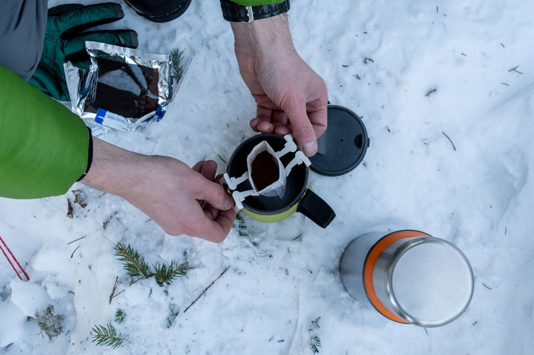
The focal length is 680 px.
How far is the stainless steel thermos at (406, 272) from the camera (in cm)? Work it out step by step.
Edges: (339, 276), (474, 276)
True span across the view ≈ 13.8 cm
Apparent span = 474 − 339 = 135 px
Depth = focal length × true span / apparent span = 680 × 13.8 / 135 = 69.5 cm
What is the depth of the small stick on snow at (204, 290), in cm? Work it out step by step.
Edges: (183, 312), (229, 266)
True span across the view ≈ 8.2 cm
Apparent span = √((229 − 183)² + (312 − 266)²) = 65 px
Depth = focal length × true span / apparent span = 680 × 8.2 / 65 = 85.8 cm
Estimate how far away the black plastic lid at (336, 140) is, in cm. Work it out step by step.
Edges: (351, 110), (328, 176)
True span across the view ≈ 9.0 cm
Apparent span = √((351 − 328)² + (176 − 110)²) = 70 px
Depth = focal length × true span / apparent span = 680 × 9.0 / 70 = 87.4 cm
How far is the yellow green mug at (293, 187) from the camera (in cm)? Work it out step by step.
Edges: (267, 133), (324, 228)
True span across the view ≈ 12.8 cm
Apparent span = √((324 − 267)² + (228 − 133)²) = 111 px
Depth = focal length × true span / apparent span = 680 × 12.8 / 111 = 78.4 cm
